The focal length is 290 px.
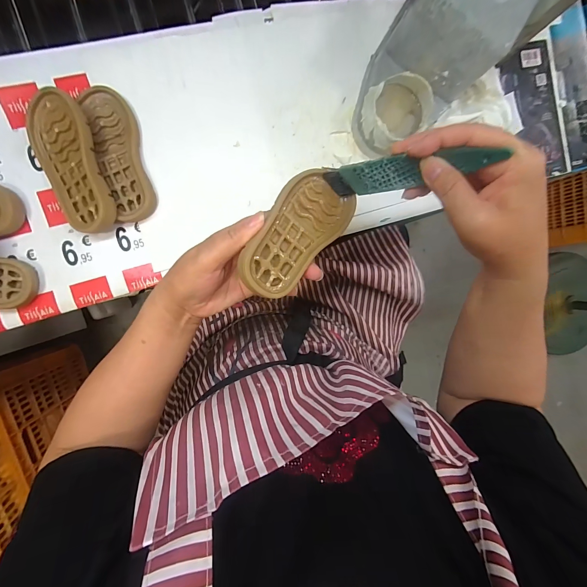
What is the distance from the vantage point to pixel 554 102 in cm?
41.8

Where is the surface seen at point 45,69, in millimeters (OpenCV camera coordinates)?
(-260, -235, 300)

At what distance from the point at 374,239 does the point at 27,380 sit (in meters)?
0.978

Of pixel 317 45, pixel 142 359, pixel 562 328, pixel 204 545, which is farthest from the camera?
pixel 562 328

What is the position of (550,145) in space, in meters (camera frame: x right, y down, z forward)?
(0.372, -0.214, 0.415)

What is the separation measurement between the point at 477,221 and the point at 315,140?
0.767ft

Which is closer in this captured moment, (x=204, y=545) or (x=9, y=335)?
(x=204, y=545)

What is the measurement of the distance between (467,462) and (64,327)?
37.14 inches

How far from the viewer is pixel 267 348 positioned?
1.145 ft

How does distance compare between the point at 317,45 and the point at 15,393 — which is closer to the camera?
the point at 317,45

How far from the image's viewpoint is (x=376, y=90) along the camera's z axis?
1.050 ft

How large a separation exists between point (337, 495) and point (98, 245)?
340 millimetres

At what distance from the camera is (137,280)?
32.8cm

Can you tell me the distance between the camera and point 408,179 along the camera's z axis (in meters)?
0.234

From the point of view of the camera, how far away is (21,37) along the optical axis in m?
0.342

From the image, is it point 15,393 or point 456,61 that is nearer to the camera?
point 456,61

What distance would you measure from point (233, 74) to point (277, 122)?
71mm

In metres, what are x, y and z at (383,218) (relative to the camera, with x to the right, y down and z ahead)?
(0.119, -0.098, 0.378)

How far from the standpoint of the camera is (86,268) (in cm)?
32.2

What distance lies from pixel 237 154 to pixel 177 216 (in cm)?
10.2

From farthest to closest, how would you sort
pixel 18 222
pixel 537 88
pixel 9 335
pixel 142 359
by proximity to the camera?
1. pixel 9 335
2. pixel 537 88
3. pixel 18 222
4. pixel 142 359

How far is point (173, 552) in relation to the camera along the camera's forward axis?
136 millimetres

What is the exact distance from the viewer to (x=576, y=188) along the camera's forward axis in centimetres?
124.3
